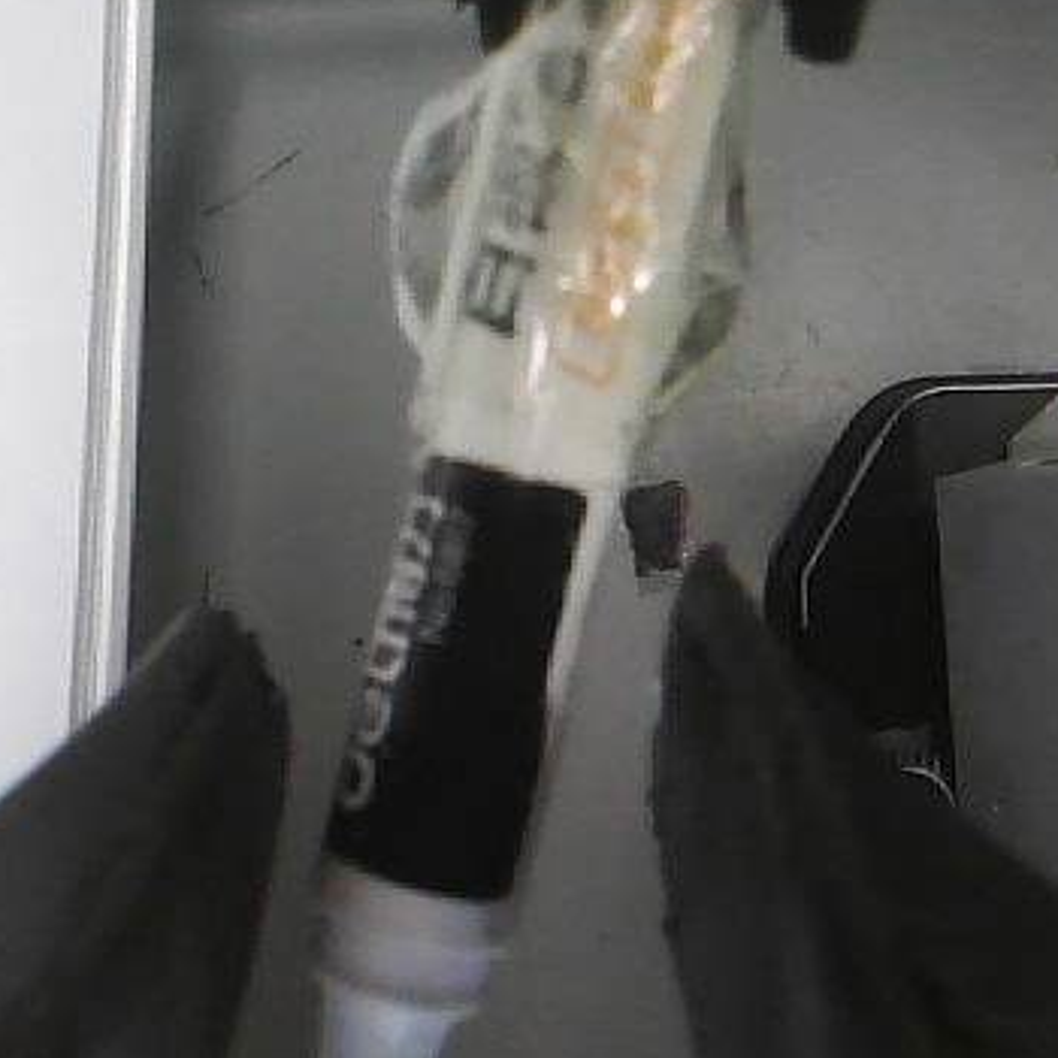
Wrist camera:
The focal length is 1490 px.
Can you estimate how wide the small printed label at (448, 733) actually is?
14 millimetres.
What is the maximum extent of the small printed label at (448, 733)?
31 millimetres.
